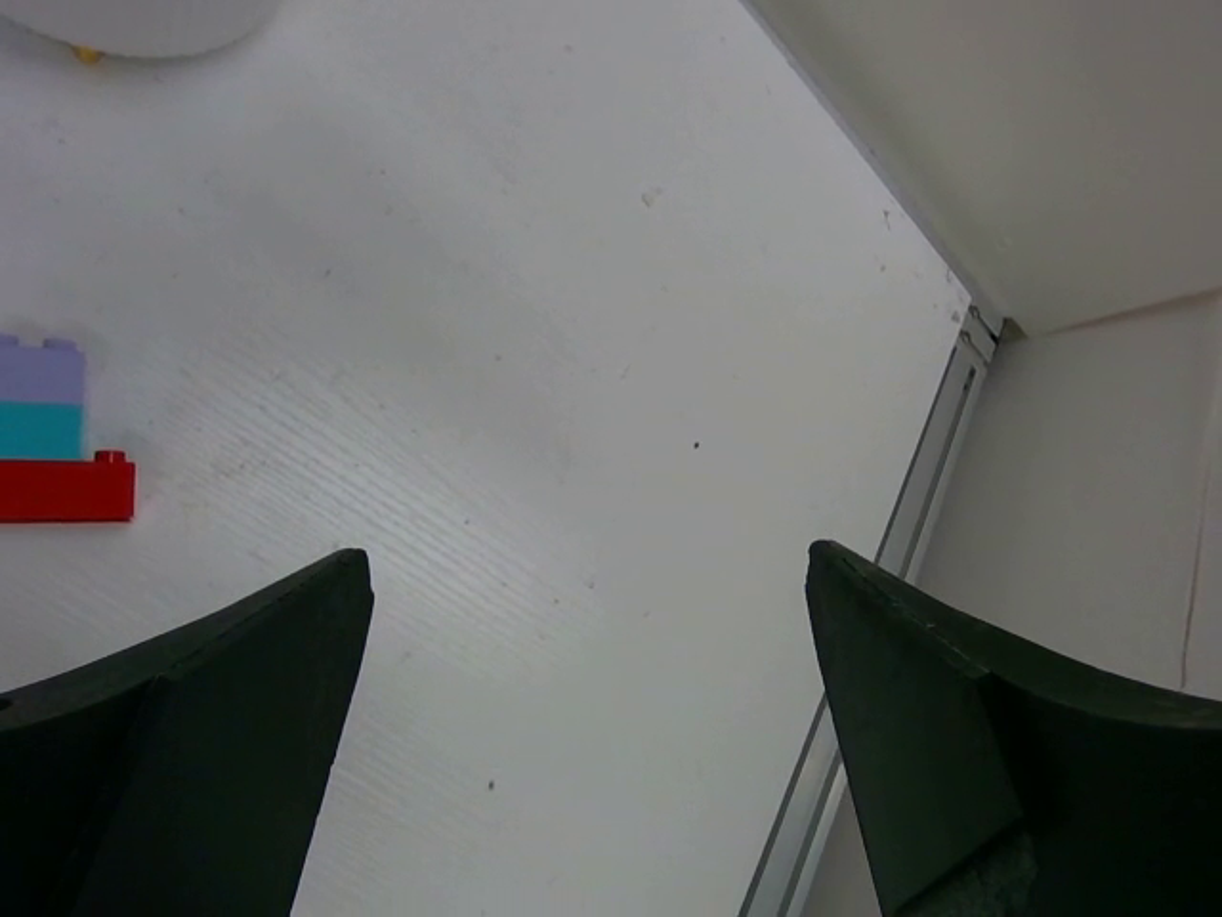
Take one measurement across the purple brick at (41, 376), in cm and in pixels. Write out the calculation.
Actual size ≈ 2.0 cm
Opposite edges: (40, 401), (43, 342)
Size in the image = √((43 - 40)² + (401 - 342)²) = 59 px
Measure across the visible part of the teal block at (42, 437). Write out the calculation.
Actual size ≈ 1.9 cm
Opposite edges: (42, 404), (42, 459)
Size in the image = 459 - 404 = 55 px
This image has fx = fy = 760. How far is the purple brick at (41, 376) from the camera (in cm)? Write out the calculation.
Distance = focal length · actual size / size in the image = 760 · 2.0 / 59 = 25.8 cm
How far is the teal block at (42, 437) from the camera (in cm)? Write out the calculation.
Distance = focal length · actual size / size in the image = 760 · 1.9 / 55 = 26.3 cm
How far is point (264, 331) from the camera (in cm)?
31.9
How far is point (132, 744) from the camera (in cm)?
7.6
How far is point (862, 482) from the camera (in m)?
0.513
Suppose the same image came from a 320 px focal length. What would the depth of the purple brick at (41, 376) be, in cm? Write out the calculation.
Distance = focal length · actual size / size in the image = 320 · 2.0 / 59 = 10.8 cm
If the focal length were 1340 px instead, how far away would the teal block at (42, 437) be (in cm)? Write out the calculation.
Distance = focal length · actual size / size in the image = 1340 · 1.9 / 55 = 46.3 cm
